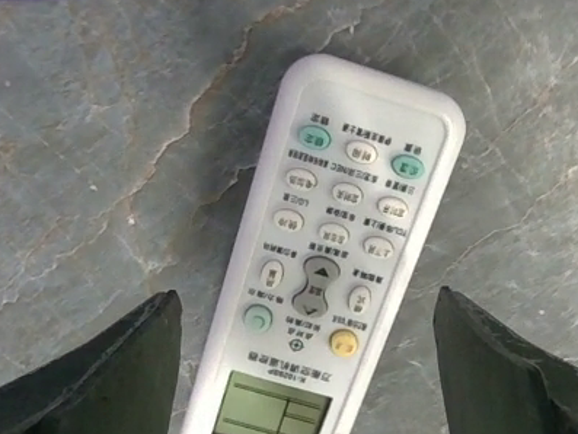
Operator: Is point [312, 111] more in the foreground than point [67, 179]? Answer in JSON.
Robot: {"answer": true}
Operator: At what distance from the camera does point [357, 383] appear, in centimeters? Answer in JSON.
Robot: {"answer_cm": 17.9}
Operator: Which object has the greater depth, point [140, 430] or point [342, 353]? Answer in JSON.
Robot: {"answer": "point [342, 353]"}
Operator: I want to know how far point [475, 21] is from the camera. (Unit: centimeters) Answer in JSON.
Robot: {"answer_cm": 17.0}
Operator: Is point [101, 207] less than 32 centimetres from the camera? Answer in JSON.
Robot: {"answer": true}
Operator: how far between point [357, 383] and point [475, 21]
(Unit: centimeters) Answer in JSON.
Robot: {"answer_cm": 10.7}
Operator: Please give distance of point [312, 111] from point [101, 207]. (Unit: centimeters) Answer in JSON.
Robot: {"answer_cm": 7.5}
